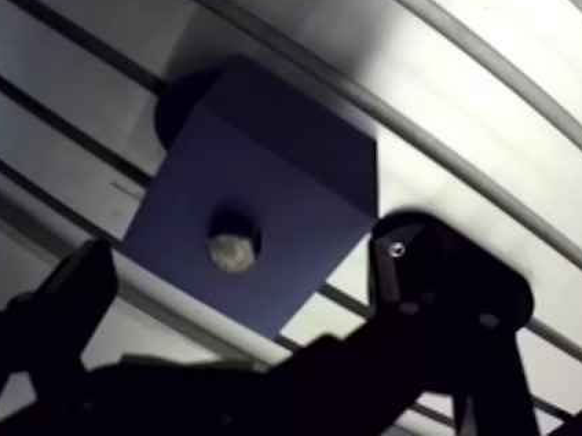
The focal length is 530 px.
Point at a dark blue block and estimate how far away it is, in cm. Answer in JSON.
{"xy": [271, 160], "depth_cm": 17.6}
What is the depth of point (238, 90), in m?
0.20
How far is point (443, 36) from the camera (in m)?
0.22
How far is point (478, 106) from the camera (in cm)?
23.4
